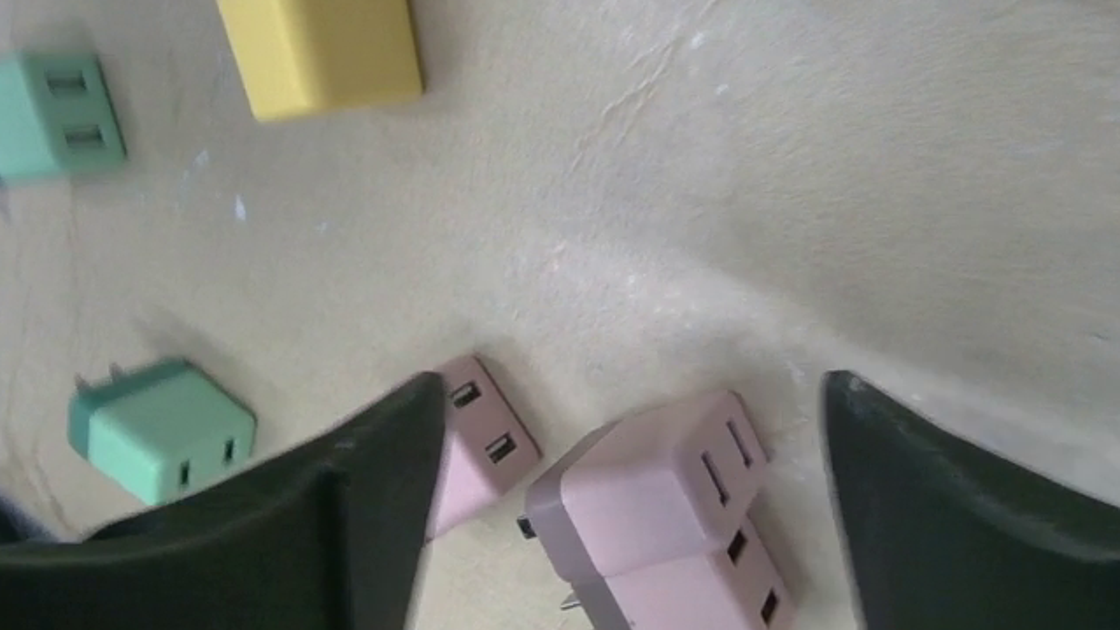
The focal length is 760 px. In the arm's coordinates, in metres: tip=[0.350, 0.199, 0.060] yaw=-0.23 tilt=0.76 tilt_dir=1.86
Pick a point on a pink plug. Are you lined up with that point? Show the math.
Pink plug: at (491, 453)
Going straight down, the gripper lands at: (716, 326)
Error right in the image ≈ -0.060 m
Error up in the image ≈ -0.041 m
Image right, in the arm's axes = (cos(yaw), sin(yaw)) = (cos(-0.23), sin(-0.23)) = (0.974, -0.228)
Image up, in the arm's axes = (-sin(yaw), cos(yaw)) = (0.228, 0.974)
Move = error right * image right + error up * image up = -0.060 * (0.974, -0.228) + (-0.041) * (0.228, 0.974) = (-0.068, -0.026) m
Target = tip + move = (0.350, 0.199) + (-0.068, -0.026) = (0.282, 0.173) m
Distance to move = sqrt((-0.068)^2 + (-0.026)^2) = 0.073 m
Lined up (within 0.02 m)? 0.073 >= 0.02, so no
